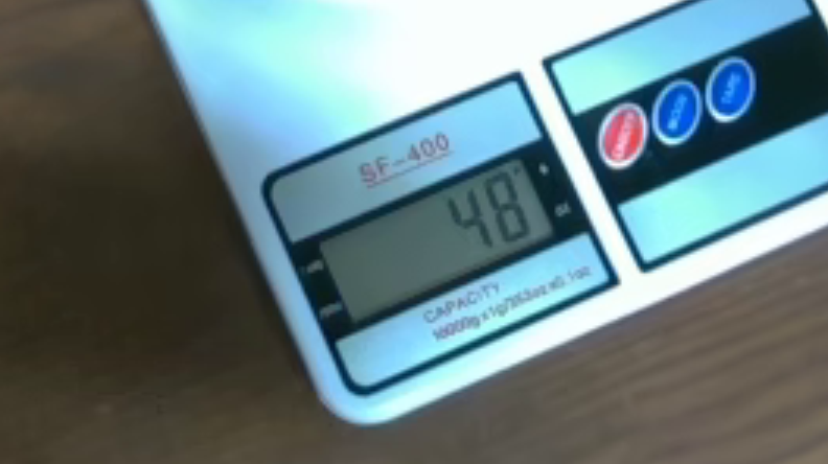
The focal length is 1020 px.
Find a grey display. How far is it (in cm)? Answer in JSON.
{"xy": [472, 221], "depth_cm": 23.5}
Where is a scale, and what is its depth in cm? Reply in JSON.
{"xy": [534, 117], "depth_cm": 23.8}
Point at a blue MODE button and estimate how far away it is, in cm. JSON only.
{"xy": [729, 89], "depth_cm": 24.0}
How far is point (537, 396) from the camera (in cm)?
24.3
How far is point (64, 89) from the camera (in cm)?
26.4
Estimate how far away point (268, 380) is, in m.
0.24
